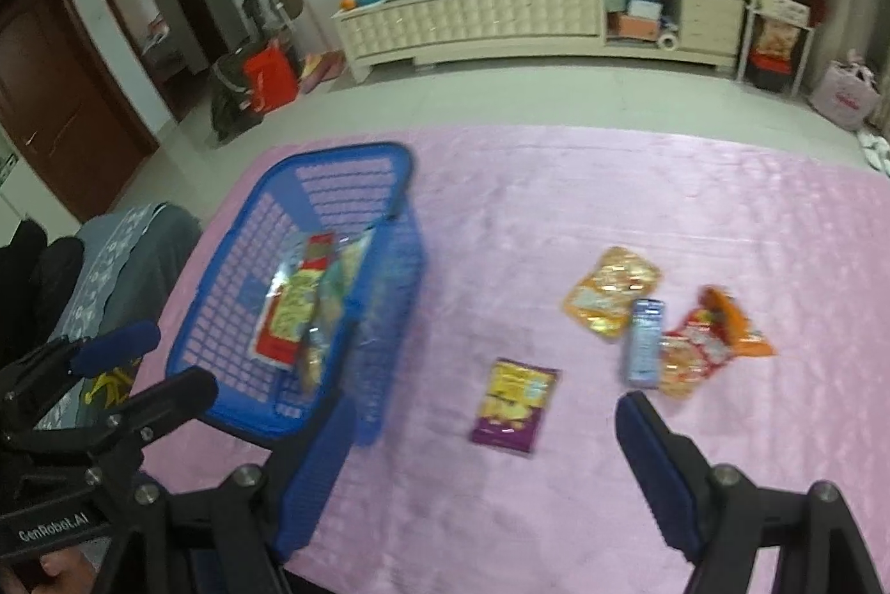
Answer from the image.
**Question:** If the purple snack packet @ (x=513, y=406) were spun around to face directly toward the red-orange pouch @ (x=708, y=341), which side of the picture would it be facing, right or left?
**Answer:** right

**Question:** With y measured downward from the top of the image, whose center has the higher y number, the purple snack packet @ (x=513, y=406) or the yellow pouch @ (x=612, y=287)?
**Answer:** the purple snack packet

